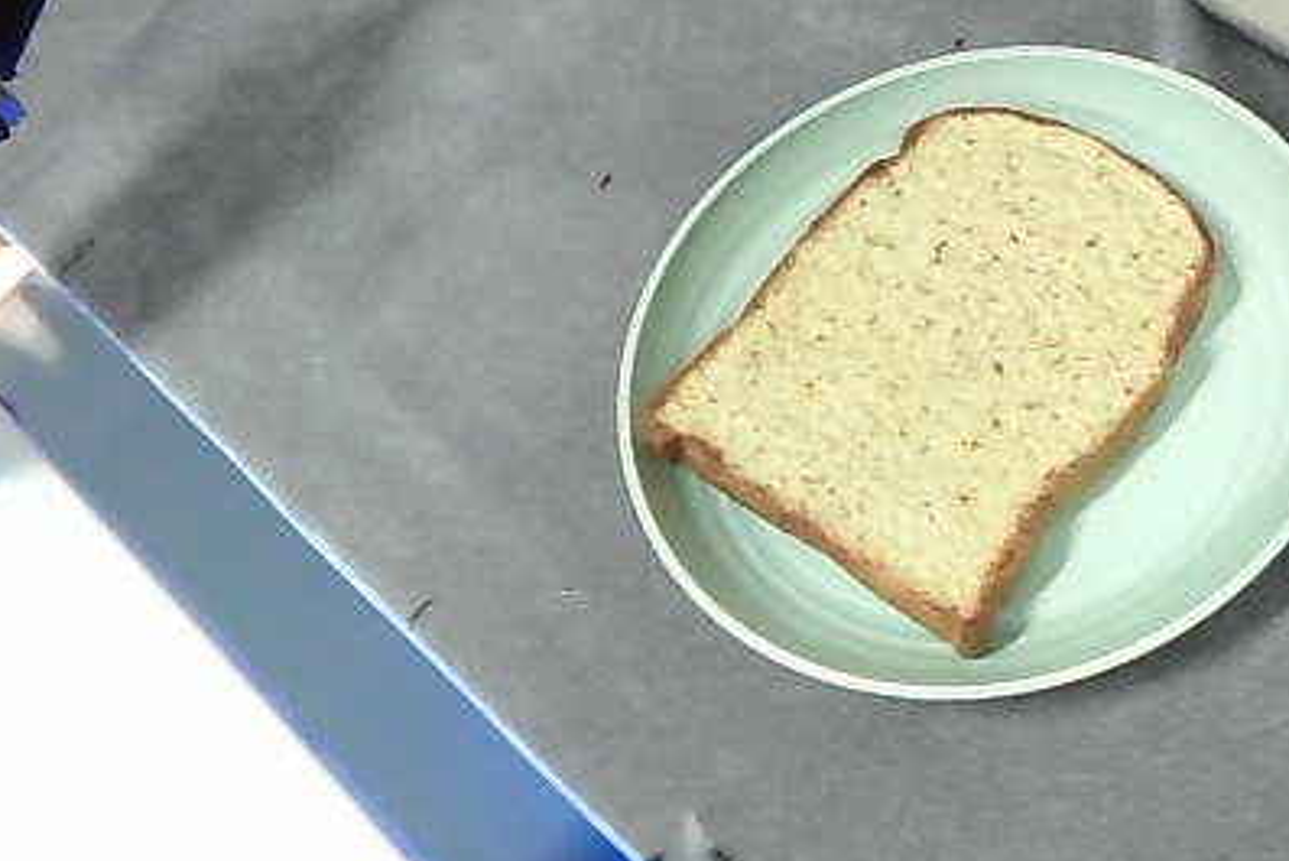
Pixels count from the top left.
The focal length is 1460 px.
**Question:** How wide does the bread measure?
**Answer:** 4.5in

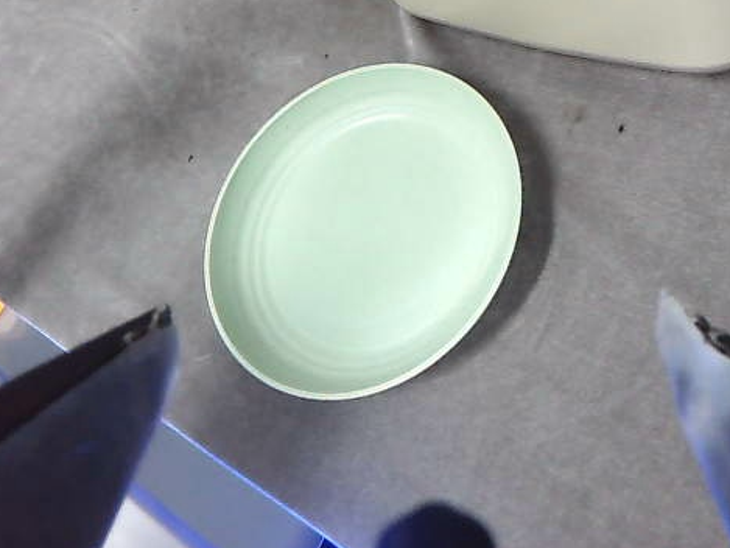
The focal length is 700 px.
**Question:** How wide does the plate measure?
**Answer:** 7.7in

